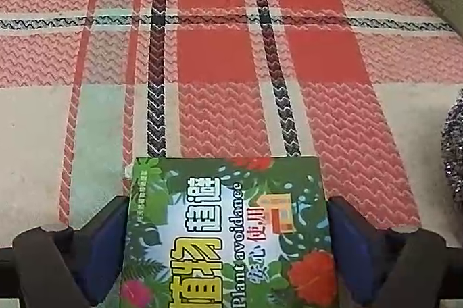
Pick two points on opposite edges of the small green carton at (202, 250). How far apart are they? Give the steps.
True size ~ 5.6 cm
Edge pixels: (124, 251), (331, 250)
Size in pixels = sqrt((331 - 124)**2 + (251 - 250)**2) = 207 px
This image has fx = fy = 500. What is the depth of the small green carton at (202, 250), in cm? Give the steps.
Distance = focal length * true size / size in pixels = 500 * 5.6 / 207 = 13.5 cm
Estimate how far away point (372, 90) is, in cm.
20.8
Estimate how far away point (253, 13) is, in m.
0.239
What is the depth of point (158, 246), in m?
0.130
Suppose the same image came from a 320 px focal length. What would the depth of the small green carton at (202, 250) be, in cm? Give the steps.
Distance = focal length * true size / size in pixels = 320 * 5.6 / 207 = 8.7 cm
